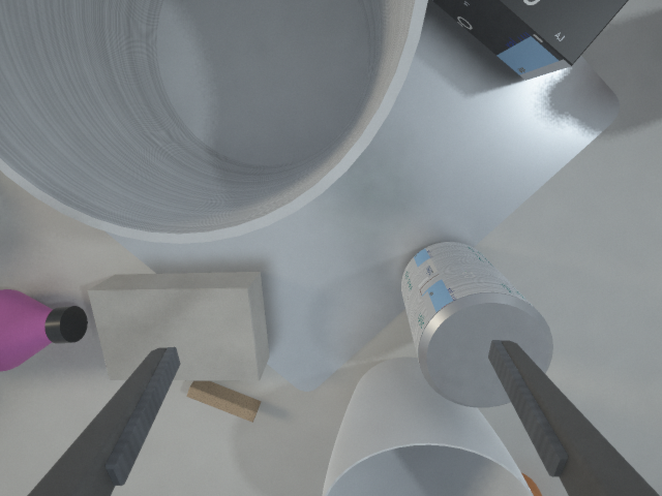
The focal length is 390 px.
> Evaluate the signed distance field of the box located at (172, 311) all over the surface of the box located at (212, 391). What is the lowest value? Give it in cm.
2.1 cm.
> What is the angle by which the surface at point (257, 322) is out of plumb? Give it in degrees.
2 degrees.
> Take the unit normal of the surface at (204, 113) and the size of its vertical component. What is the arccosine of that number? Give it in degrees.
0 degrees.
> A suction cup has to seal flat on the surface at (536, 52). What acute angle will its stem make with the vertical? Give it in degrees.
90 degrees.
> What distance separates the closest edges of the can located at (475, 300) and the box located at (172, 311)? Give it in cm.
11.8 cm.
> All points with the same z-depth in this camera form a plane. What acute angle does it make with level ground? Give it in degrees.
17 degrees.
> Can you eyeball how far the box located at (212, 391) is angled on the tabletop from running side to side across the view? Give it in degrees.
22 degrees.
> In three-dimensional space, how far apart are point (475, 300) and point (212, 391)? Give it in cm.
26.0 cm.
